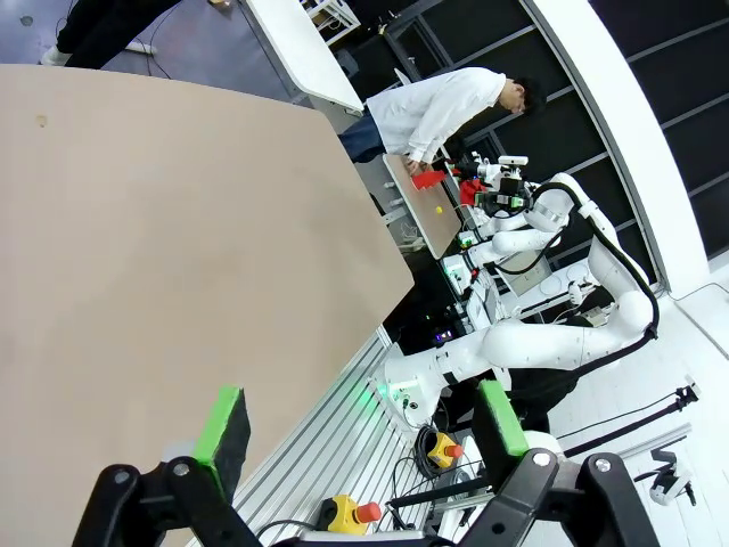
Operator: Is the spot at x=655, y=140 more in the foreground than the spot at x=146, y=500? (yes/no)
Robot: no
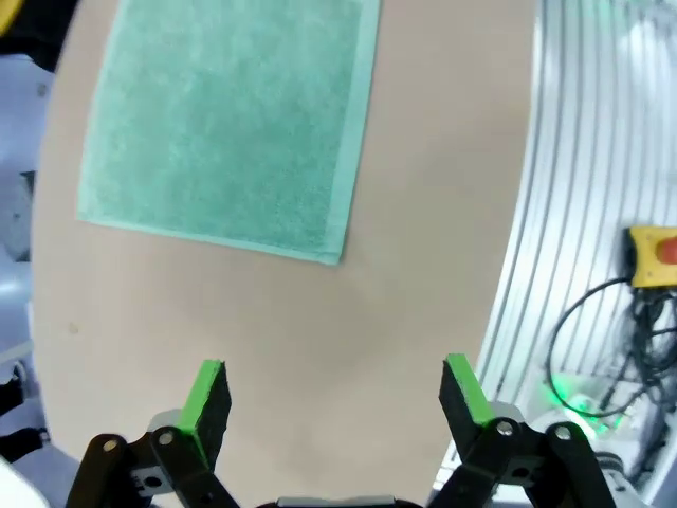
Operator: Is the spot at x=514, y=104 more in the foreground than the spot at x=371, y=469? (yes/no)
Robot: yes
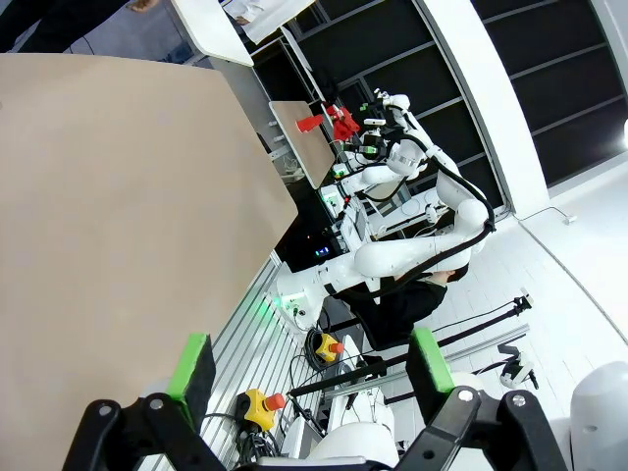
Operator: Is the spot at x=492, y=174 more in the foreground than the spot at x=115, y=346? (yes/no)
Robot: no
